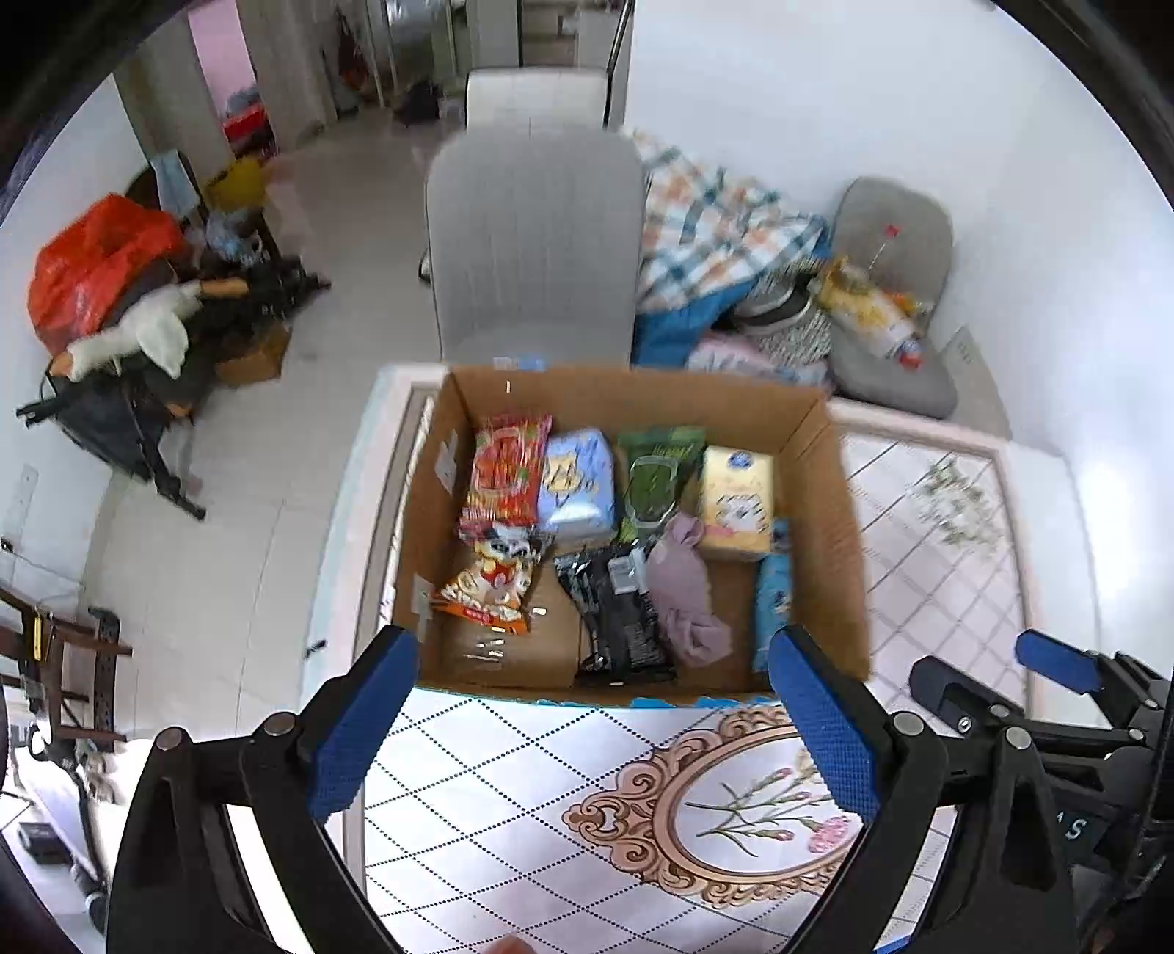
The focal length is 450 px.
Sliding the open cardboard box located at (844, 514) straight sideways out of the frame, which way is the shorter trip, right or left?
Right
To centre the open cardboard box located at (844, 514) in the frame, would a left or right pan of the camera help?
Right
